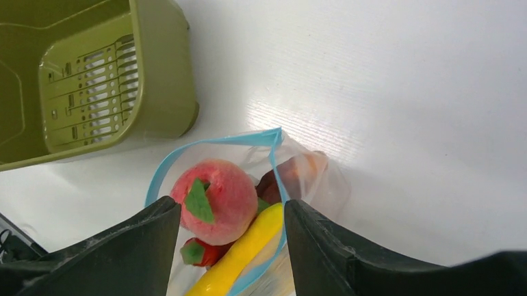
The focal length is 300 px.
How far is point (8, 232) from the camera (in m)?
0.663
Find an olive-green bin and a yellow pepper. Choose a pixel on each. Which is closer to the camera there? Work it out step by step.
Olive-green bin: at (72, 83), depth: about 56.1 cm
Yellow pepper: at (207, 293), depth: about 23.0 cm
Comparison: 23.0 < 56.1
Answer: yellow pepper
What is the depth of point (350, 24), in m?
0.396
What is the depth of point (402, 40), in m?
0.373
